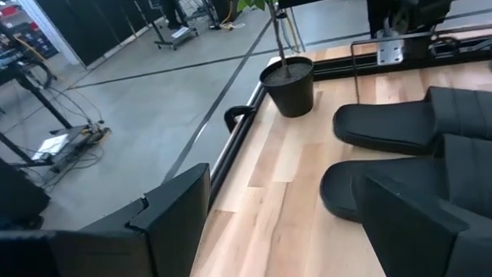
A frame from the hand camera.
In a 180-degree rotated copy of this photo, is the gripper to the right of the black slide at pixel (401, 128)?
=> Yes.
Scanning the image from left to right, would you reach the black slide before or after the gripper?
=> After.
